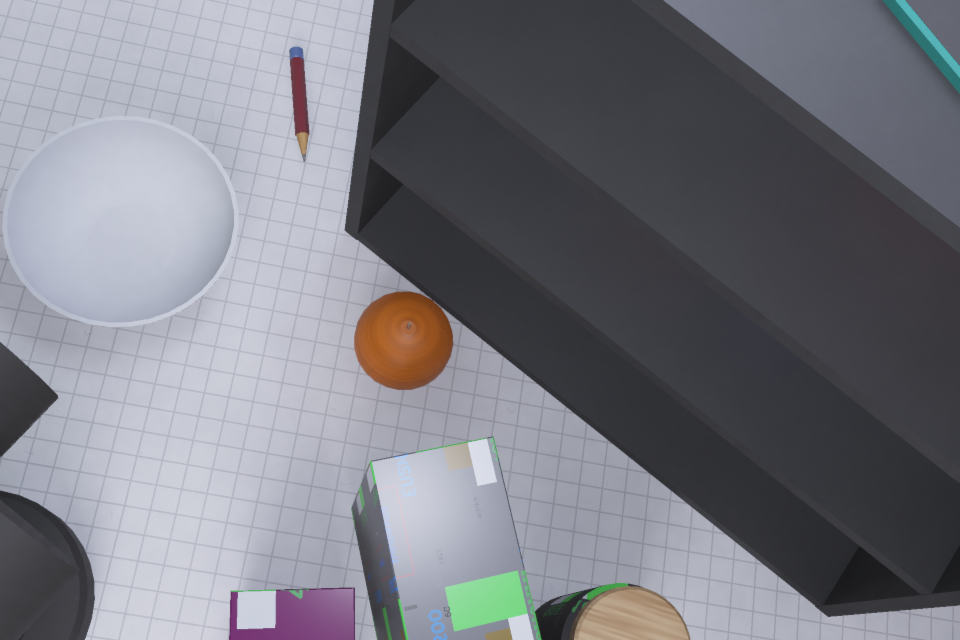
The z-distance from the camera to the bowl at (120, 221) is 79 cm.
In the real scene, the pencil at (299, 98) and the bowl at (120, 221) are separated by 16 cm, point to point.
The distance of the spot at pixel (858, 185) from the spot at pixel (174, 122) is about 50 cm.
